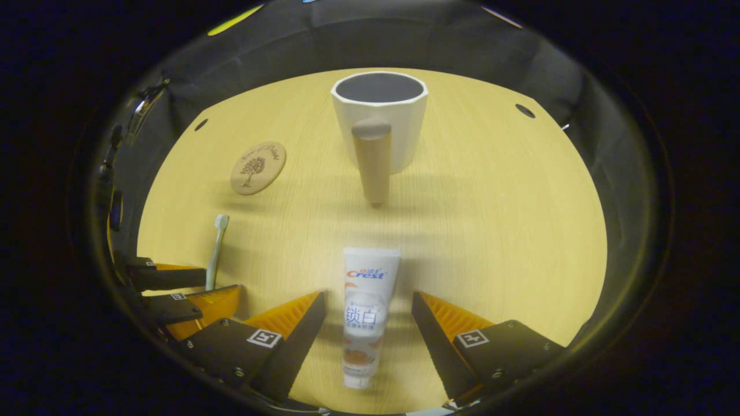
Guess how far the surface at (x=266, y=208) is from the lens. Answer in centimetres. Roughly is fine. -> 18 cm
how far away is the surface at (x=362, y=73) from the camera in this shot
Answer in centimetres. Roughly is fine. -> 12 cm
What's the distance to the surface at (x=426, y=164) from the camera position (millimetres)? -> 188 mm
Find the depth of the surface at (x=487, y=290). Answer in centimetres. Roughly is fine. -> 14 cm
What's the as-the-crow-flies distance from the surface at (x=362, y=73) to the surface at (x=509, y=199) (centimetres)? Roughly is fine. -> 21 cm
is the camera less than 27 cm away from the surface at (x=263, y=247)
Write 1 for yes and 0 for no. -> 1
